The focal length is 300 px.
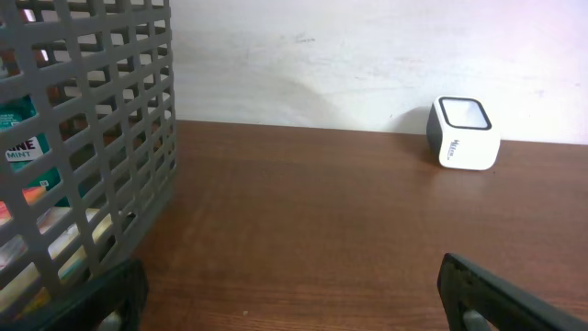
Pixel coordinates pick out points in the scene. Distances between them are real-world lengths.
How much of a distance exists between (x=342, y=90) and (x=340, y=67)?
0.147ft

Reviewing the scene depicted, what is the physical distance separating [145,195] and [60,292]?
0.14 meters

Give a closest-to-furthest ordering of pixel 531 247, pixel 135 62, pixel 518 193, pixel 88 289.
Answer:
1. pixel 88 289
2. pixel 135 62
3. pixel 531 247
4. pixel 518 193

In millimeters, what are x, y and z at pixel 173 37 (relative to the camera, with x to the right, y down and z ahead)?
(-232, -246, 565)

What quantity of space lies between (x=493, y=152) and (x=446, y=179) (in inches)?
3.56

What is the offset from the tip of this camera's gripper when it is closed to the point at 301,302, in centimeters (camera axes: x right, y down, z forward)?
(0.8, 9.3, 18.2)

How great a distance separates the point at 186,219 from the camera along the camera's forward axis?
37.0cm

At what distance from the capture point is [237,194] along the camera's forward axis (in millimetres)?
417

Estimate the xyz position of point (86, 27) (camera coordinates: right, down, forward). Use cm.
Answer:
(-13.9, -9.3, 19.7)

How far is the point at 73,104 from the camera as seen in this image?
0.20 meters

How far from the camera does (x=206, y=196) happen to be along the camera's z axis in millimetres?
411

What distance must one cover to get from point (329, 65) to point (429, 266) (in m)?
0.40

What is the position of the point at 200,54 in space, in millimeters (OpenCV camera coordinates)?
(-182, -216, 577)

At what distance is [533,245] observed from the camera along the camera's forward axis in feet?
1.15

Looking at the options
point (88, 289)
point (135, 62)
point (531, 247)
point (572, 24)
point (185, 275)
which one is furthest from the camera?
point (572, 24)

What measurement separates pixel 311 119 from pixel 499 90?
36.3 cm

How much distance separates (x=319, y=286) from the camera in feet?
0.96

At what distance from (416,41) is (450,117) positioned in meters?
0.15

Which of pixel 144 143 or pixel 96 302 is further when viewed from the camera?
pixel 144 143

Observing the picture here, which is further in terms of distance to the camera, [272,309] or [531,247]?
[531,247]

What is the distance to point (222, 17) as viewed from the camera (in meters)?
0.54

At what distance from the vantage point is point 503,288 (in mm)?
72

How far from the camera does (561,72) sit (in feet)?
1.77

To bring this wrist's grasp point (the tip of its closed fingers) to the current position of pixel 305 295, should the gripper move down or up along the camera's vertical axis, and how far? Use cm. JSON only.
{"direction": "down", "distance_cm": 8.9}

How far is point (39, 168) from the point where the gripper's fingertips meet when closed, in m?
0.17

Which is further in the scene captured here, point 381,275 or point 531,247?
point 531,247

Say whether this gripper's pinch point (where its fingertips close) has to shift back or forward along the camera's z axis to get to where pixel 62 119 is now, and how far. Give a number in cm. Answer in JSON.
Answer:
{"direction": "forward", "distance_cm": 9.2}
